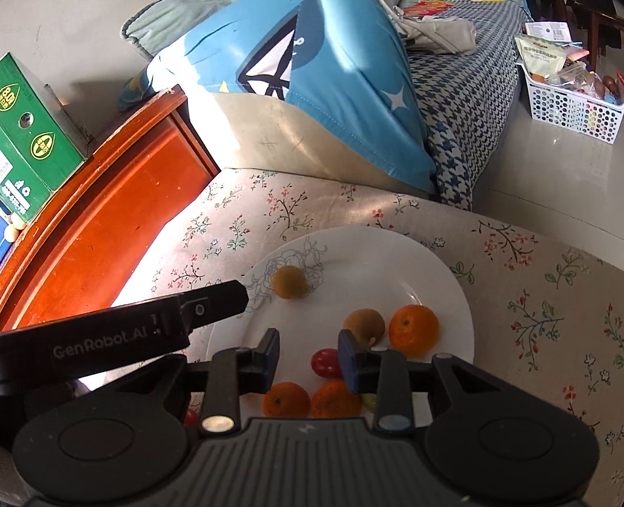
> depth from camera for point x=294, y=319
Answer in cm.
23.4cm
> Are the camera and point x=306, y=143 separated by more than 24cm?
yes
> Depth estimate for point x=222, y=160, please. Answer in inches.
17.2in
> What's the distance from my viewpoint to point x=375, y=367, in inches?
3.7in
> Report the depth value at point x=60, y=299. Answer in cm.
30.1cm
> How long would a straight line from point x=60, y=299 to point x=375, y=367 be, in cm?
42.2cm
